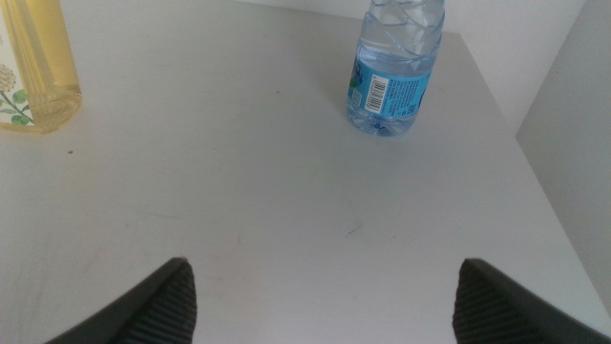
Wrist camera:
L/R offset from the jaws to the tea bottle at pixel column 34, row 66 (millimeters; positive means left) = 202
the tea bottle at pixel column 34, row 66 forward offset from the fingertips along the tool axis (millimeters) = 218
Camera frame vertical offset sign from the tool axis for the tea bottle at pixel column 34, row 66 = up
